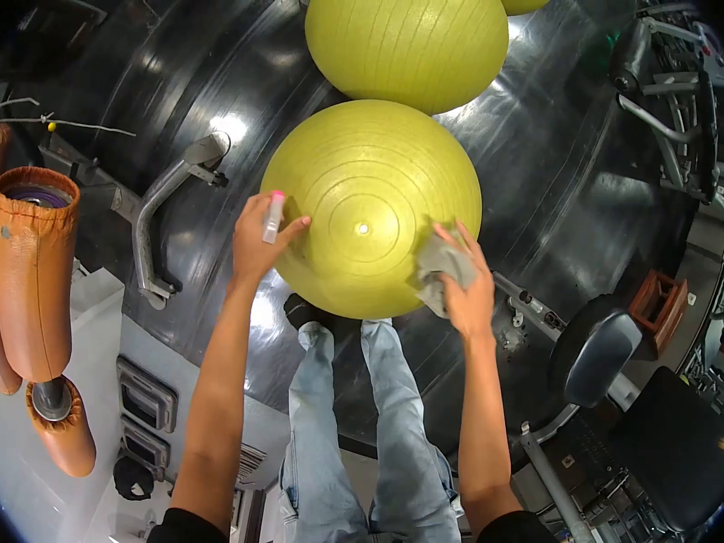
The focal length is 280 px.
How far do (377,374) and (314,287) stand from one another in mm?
367

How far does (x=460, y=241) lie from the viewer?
1.212 ft

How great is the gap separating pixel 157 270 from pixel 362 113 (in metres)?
0.920

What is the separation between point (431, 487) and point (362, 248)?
456 millimetres

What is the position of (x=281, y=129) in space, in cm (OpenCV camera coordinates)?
(-25.0, -44.0, 75.4)

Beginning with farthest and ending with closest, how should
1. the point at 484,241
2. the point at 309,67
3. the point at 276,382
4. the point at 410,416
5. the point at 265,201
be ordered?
the point at 276,382, the point at 484,241, the point at 309,67, the point at 410,416, the point at 265,201

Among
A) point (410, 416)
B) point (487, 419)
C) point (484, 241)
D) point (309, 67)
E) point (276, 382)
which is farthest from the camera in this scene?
point (276, 382)

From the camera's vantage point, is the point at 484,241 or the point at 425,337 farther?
the point at 425,337

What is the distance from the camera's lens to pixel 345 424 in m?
1.099

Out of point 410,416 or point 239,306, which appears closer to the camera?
point 239,306

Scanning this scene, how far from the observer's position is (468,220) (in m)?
0.446

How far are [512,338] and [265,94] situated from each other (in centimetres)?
131.3

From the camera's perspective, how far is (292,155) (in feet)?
1.339

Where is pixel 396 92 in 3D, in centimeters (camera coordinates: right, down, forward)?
(6.9, -36.0, 47.1)

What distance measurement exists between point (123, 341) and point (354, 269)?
1266 mm

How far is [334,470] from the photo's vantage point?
0.432 metres

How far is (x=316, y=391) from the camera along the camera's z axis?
2.020 ft

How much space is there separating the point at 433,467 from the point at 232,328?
1.486 ft

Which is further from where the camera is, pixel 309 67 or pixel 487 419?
pixel 309 67

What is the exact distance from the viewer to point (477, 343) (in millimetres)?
329

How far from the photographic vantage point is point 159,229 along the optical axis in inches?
31.71

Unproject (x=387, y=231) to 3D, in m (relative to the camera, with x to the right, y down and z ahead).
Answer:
(0.036, -0.057, 0.394)

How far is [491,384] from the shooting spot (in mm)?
314
